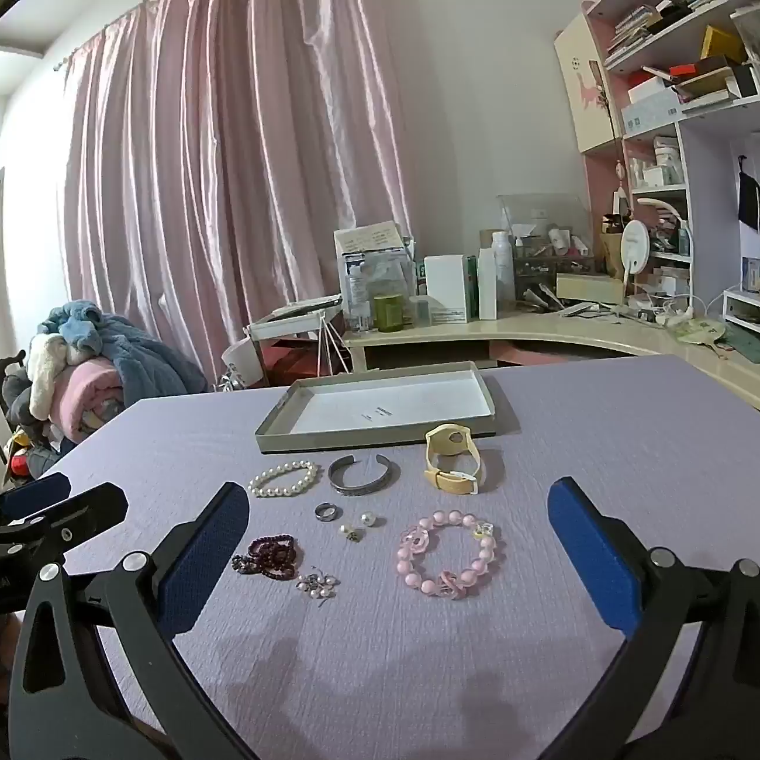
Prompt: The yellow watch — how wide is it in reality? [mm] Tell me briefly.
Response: About 58 mm, judging by the image.

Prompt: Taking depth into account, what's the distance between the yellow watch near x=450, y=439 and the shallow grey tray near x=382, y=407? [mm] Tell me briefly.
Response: That's roughly 164 mm.

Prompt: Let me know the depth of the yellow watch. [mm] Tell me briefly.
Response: Estimated at 369 mm.

